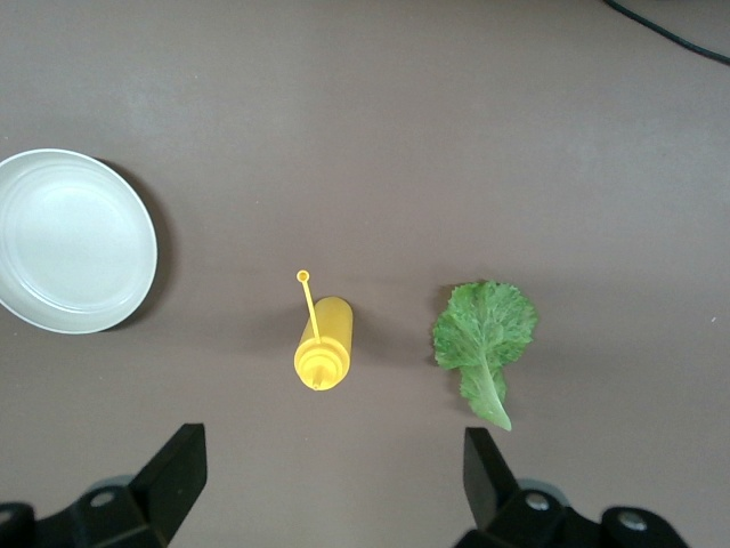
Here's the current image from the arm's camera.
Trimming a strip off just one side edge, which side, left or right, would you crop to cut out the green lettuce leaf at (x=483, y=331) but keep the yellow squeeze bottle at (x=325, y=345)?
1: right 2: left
1: right
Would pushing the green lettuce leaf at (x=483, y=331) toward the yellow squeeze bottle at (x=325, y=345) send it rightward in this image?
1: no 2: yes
1: no
